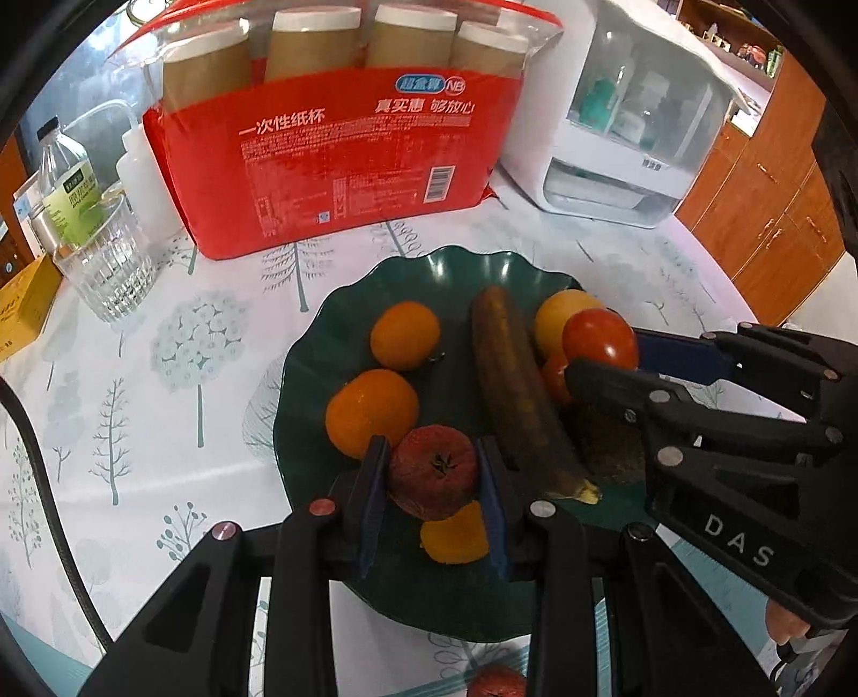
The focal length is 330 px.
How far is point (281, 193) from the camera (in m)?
0.197
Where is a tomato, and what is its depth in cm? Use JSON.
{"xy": [600, 335], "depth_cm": 12.0}
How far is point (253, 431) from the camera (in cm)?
16.9
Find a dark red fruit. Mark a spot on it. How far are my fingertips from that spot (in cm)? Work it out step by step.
Where the fingertips would meet: pixel (426, 449), depth ≈ 13.1 cm
Dark red fruit: pixel (433, 473), depth ≈ 10.0 cm
Ahead = object depth - fingertip depth = 10.0 - 13.1 = -3.1 cm
Right of the fingertips ≈ 0.2 cm
Down from the fingertips ≈ 0.0 cm
Distance = sqrt(ahead^2 + right^2 + down^2) = sqrt((-3.1)^2 + 0.2^2 + 0.0^2) = 3.1 cm
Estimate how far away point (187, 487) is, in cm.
14.4
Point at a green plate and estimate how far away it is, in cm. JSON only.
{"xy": [463, 601], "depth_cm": 12.4}
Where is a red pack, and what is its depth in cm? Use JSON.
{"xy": [269, 156], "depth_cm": 16.4}
